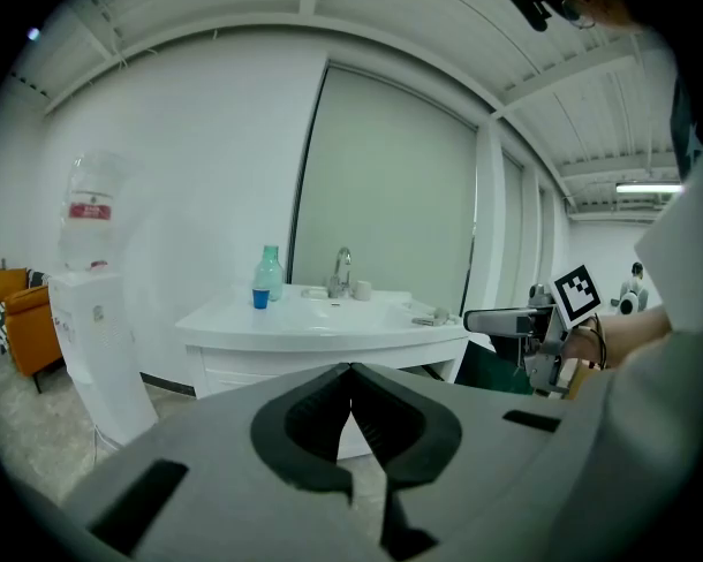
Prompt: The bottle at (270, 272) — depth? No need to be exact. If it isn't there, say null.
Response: about 71 centimeters

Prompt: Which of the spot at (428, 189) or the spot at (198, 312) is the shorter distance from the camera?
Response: the spot at (198, 312)

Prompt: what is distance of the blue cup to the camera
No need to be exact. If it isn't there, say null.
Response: about 61 centimeters

